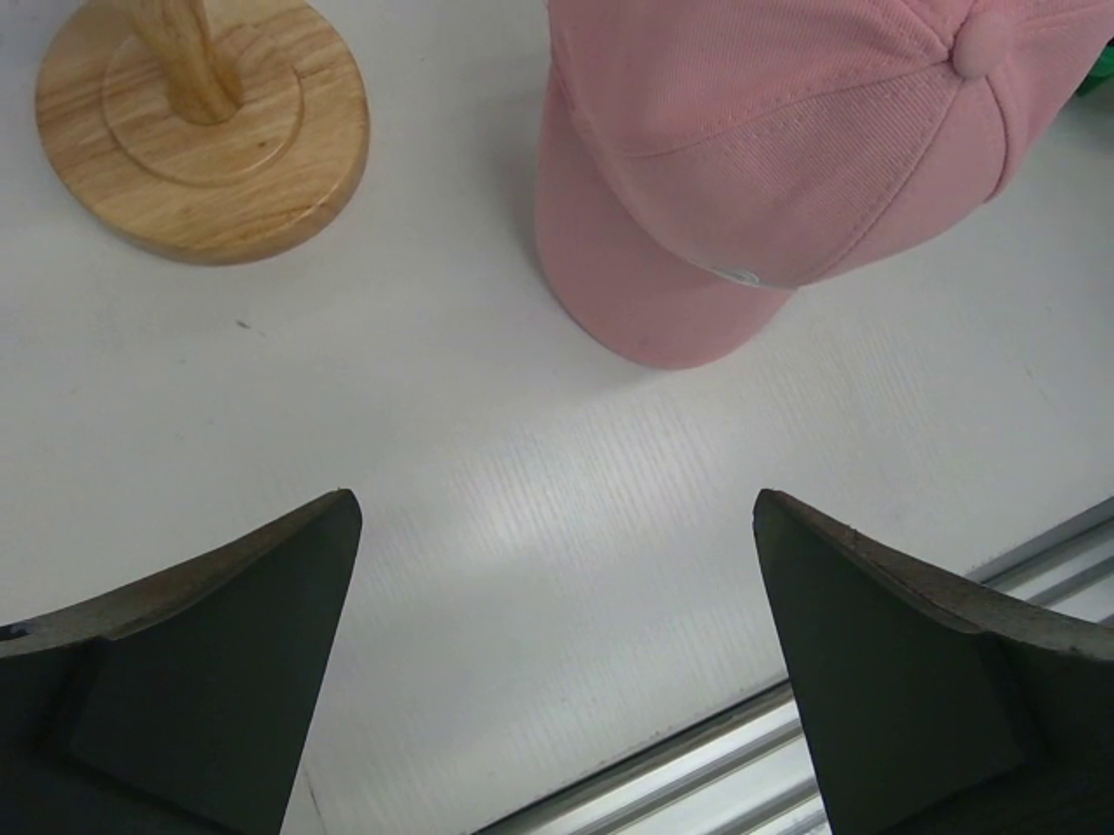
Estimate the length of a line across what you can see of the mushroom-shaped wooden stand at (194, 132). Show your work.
Real size ≈ 15.2 cm
Endpoints: (39, 132), (369, 132)
Size in the image = 369 - 39 = 330 px
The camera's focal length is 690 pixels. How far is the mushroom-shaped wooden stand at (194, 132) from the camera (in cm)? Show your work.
Depth = focal length × real size / size in the image = 690 × 15.2 / 330 = 31.8 cm
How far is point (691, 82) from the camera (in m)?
0.191
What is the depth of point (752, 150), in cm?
19.5
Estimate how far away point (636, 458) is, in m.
0.363
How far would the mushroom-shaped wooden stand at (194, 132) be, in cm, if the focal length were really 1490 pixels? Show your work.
Depth = focal length × real size / size in the image = 1490 × 15.2 / 330 = 68.6 cm
